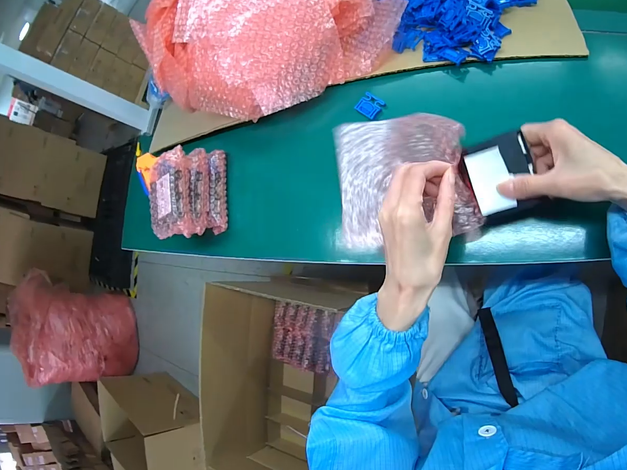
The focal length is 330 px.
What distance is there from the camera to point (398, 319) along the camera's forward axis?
0.28m

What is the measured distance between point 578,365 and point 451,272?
12.22 inches

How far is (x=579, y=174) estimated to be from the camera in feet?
0.62

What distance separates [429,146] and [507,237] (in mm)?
130

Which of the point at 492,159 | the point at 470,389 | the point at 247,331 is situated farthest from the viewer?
the point at 247,331

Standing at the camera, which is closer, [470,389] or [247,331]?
[470,389]

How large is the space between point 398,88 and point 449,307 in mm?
391

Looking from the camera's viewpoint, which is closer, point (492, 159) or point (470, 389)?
point (492, 159)

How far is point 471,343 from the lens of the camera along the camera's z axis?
1.623ft

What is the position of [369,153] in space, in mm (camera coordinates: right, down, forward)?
(62, -91, 351)

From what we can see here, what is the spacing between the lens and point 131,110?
647mm

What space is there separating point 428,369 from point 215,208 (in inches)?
17.57

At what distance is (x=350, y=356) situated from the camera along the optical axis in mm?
307

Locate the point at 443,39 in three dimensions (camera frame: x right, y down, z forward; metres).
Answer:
(0.160, -0.251, 0.334)

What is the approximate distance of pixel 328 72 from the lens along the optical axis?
41.7 cm

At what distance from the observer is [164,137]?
64.1 centimetres

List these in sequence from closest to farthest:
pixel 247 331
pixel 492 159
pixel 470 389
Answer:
1. pixel 492 159
2. pixel 470 389
3. pixel 247 331

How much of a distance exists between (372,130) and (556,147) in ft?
0.66

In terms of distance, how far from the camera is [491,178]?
258 millimetres

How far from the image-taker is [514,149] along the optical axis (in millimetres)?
240

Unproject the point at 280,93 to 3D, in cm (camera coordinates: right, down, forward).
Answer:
(-5.0, -19.7, 42.6)

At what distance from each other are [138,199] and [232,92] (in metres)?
0.41
